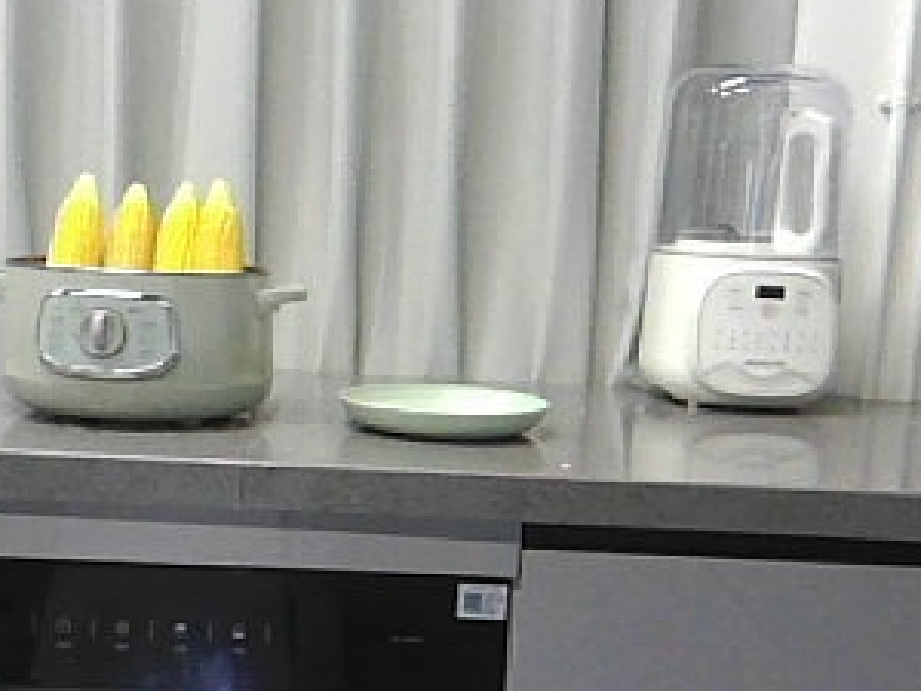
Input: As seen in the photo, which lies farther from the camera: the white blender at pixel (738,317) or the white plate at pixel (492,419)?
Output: the white blender
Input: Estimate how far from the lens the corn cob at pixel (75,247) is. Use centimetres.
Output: 141.4 centimetres
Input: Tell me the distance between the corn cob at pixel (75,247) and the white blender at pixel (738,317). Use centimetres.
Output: 68.5 centimetres
